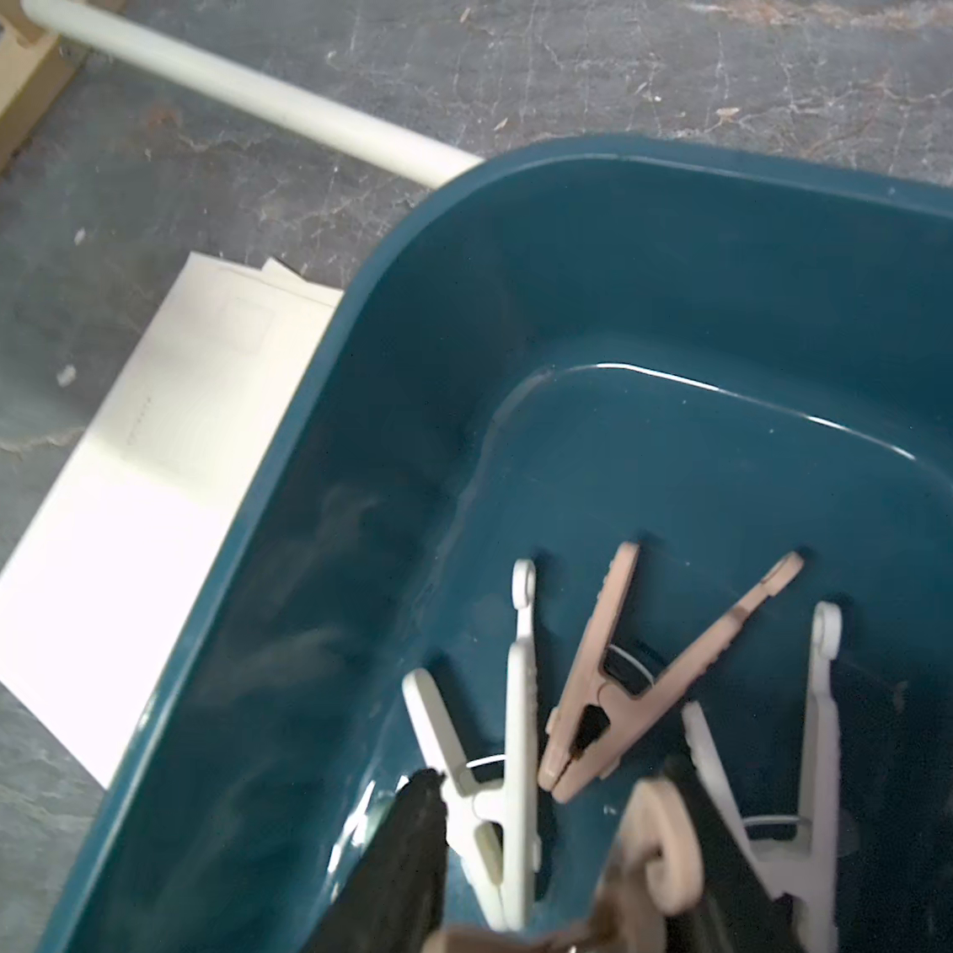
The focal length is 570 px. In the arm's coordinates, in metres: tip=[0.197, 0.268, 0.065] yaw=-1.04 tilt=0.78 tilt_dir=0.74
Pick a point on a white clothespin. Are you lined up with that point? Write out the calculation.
White clothespin: pixel (795, 865)
Where the gripper would land if lowered straight down: (585, 772)
Error right in the picture: about 0.046 m
Error up in the picture: about -0.015 m
Picture right, in the arm's axes = (cos(yaw), sin(yaw)) = (cos(-1.04), sin(-1.04)) = (0.506, -0.862)
Picture up, in the arm's axes = (-sin(yaw), cos(yaw)) = (0.862, 0.506)
Move = error right * picture right + error up * picture up = 0.046 * (0.506, -0.862) + (-0.015) * (0.862, 0.506) = (0.010, -0.047) m
Target = tip + move = (0.197, 0.268) + (0.010, -0.047) = (0.207, 0.221) m
Length of the move = sqrt(0.010^2 + (-0.047)^2) = 0.048 m
Lined up (within 0.02 m)? 0.048 >= 0.02, so no
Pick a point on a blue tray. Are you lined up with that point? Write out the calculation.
Blue tray: pixel (722, 356)
Where the gripper would land if lowered straight down: (585, 772)
Error right in the picture: about 0.040 m
Error up in the picture: about 0.100 m
Picture right, in the arm's axes = (cos(yaw), sin(yaw)) = (cos(-1.04), sin(-1.04)) = (0.506, -0.862)
Picture up, in the arm's axes = (-sin(yaw), cos(yaw)) = (0.862, 0.506)
Move = error right * picture right + error up * picture up = 0.040 * (0.506, -0.862) + 0.100 * (0.862, 0.506) = (0.106, 0.016) m
Target = tip + move = (0.197, 0.268) + (0.106, 0.016) = (0.303, 0.284) m
Length of the move = sqrt(0.106^2 + 0.016^2) = 0.107 m
Lined up (within 0.02 m)? 0.107 >= 0.02, so no
